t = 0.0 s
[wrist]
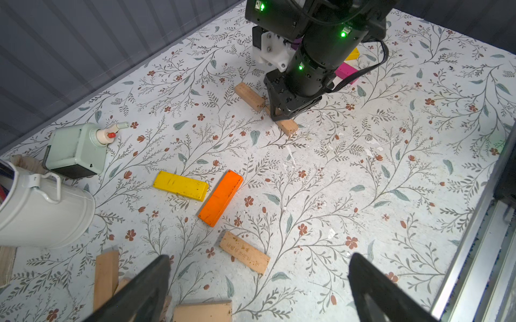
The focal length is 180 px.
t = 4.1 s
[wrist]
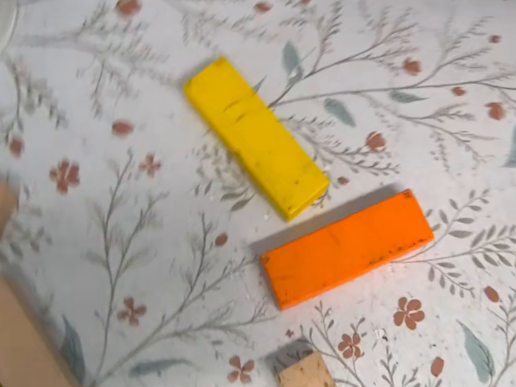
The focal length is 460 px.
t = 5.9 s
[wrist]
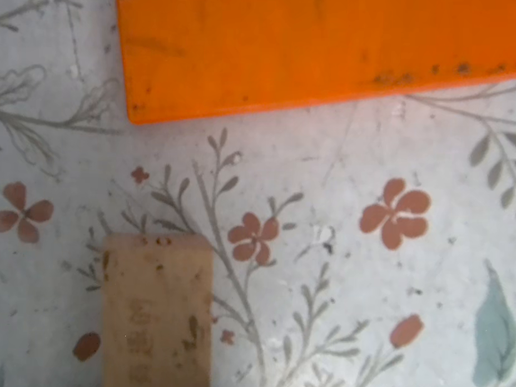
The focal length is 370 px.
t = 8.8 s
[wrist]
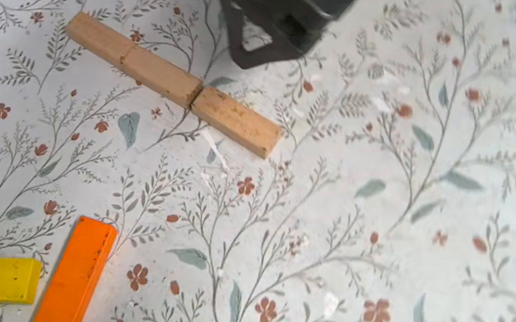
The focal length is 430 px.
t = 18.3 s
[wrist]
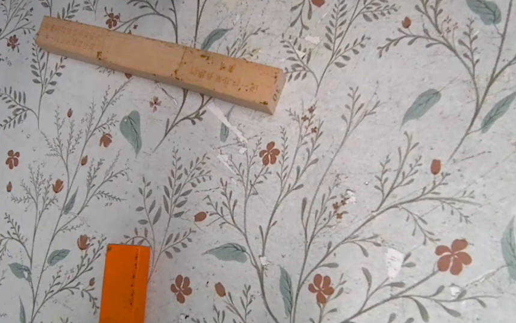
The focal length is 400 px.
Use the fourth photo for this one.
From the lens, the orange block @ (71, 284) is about 299 millimetres away.
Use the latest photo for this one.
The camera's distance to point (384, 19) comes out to 268 millimetres.
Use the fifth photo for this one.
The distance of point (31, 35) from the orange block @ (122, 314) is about 256 millimetres.
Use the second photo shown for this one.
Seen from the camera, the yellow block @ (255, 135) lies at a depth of 252 millimetres.
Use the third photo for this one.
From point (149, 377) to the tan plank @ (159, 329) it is 10 millimetres.
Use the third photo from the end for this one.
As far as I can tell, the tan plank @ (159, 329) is 77 millimetres from the camera.
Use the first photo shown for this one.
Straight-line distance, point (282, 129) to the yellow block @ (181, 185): 207 millimetres.
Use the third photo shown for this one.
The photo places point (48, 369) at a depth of 84 millimetres.
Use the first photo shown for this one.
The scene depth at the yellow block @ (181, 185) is 305 millimetres.
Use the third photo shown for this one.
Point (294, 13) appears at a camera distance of 79 millimetres.
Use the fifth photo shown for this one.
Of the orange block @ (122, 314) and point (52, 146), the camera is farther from point (52, 146).
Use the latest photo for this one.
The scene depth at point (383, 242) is 234 millimetres.
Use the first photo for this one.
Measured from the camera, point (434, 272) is 252 millimetres away.
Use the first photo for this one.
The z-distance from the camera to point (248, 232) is 284 millimetres.
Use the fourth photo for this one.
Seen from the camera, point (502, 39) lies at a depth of 400 millimetres.
